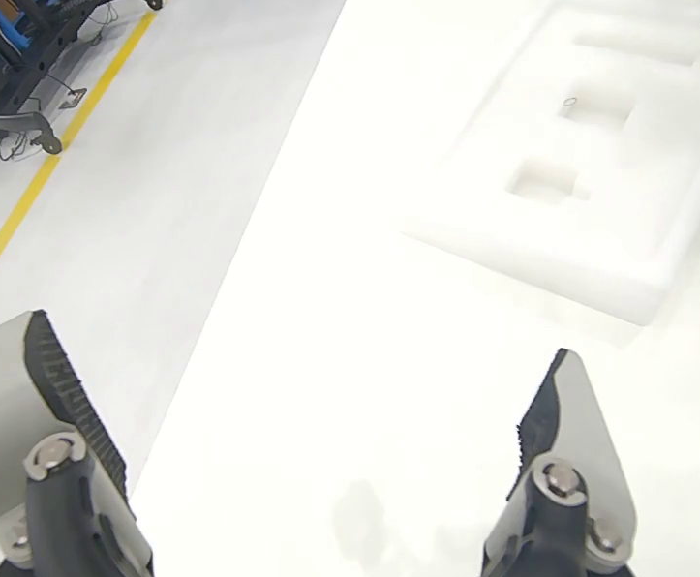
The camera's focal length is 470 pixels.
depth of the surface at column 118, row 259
142.7cm
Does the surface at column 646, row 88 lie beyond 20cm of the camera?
yes
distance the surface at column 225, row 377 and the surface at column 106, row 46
254.0cm
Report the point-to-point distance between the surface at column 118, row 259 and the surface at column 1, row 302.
47.7cm
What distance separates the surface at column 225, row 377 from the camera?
37.0cm
